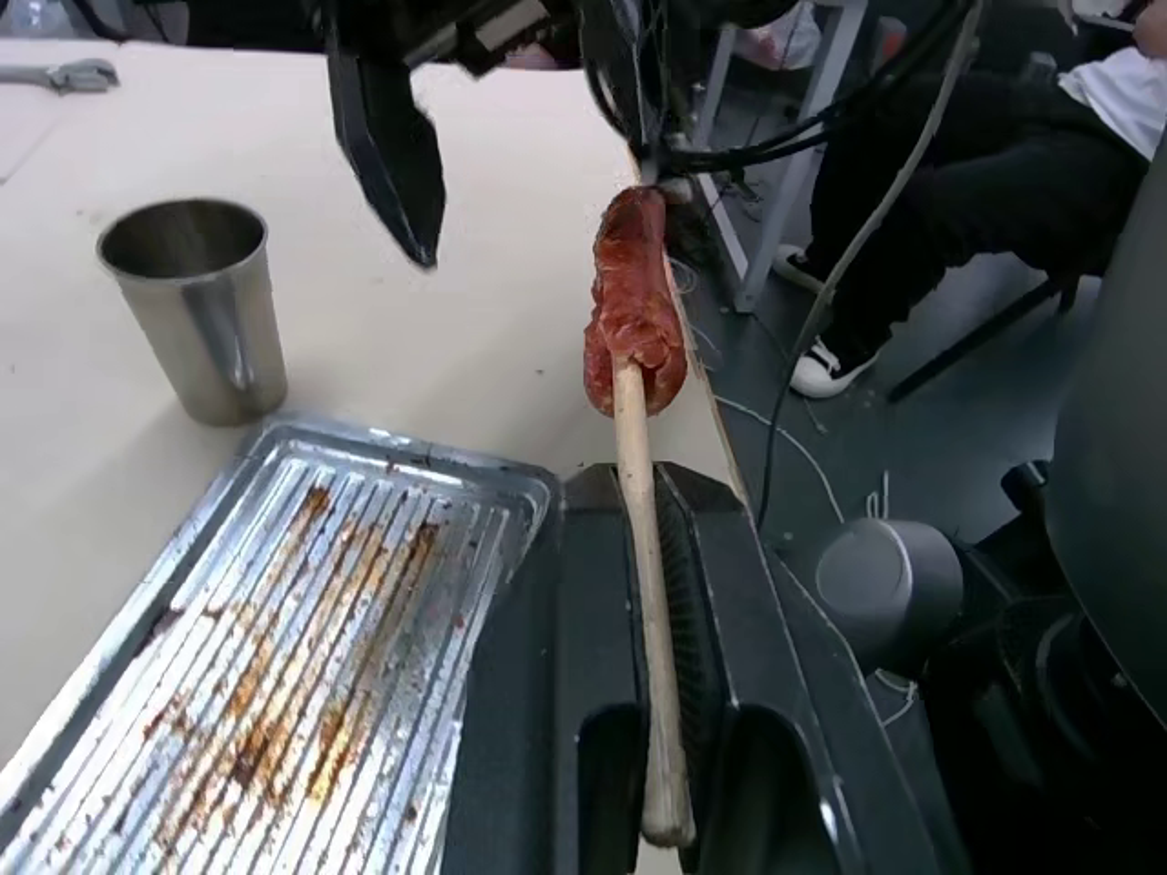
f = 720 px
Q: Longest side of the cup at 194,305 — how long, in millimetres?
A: 106 mm
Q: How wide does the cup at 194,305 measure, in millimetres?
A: 60 mm
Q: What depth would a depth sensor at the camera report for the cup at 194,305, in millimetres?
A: 298 mm
